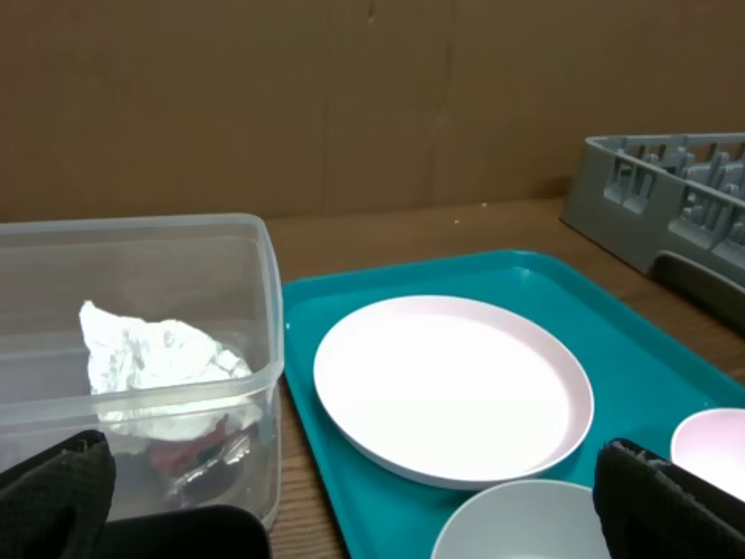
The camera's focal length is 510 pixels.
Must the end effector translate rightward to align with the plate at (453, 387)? yes
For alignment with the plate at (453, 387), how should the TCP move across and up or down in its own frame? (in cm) right: 6.9 cm and down: 15.3 cm
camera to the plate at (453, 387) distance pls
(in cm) about 35.8 cm
